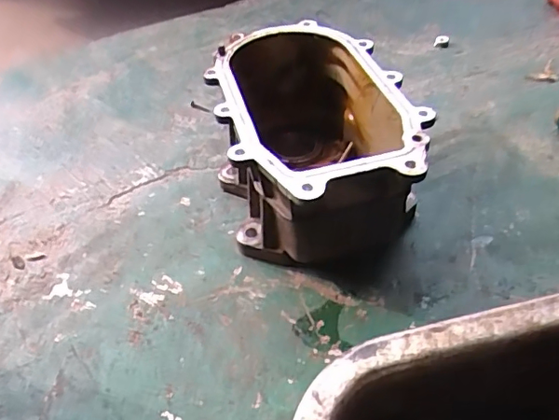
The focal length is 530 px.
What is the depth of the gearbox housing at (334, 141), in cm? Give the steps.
Opposite edges: (312, 19), (312, 263)
True span ≈ 24.1 cm
Span in the image = 263 - 19 = 244 px
Depth = focal length * true span / span in the image = 530 * 24.1 / 244 = 52.3 cm
